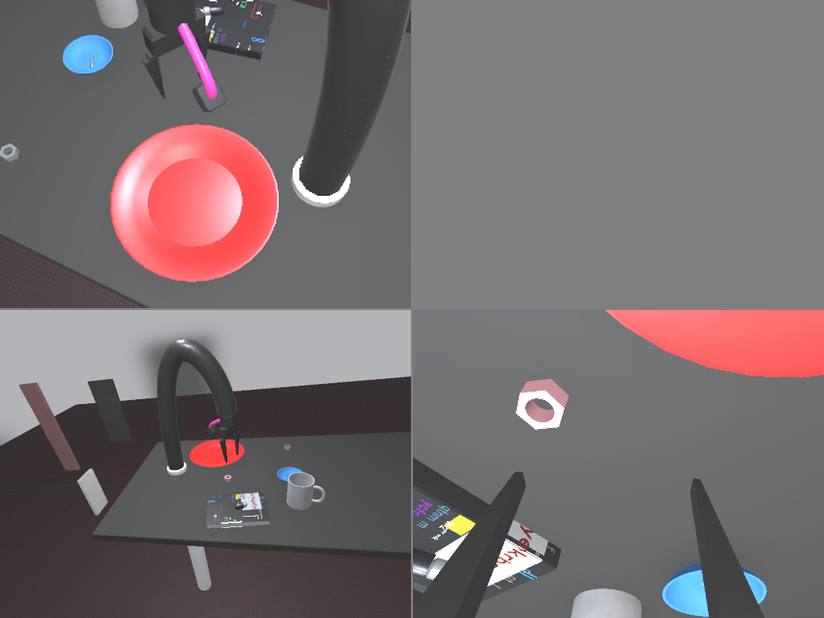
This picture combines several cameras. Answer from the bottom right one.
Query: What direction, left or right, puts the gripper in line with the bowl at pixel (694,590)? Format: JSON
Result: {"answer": "right"}
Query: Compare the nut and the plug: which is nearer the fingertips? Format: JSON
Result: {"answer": "nut"}
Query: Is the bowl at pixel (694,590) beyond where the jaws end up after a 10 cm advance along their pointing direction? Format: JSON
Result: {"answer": false}
